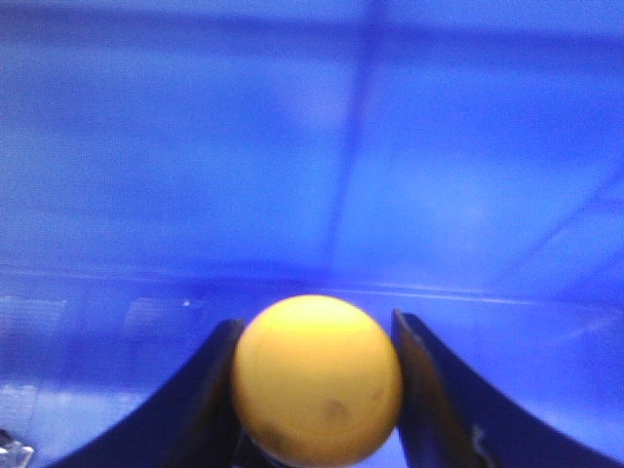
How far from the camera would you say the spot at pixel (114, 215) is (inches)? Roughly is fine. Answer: 5 in
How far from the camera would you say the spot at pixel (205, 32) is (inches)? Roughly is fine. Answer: 3 in
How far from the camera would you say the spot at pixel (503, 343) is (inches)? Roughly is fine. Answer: 7 in
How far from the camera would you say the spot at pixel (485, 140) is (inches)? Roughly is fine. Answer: 4 in
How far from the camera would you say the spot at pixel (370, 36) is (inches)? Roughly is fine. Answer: 3 in
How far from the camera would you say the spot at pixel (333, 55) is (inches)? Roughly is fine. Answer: 3 in
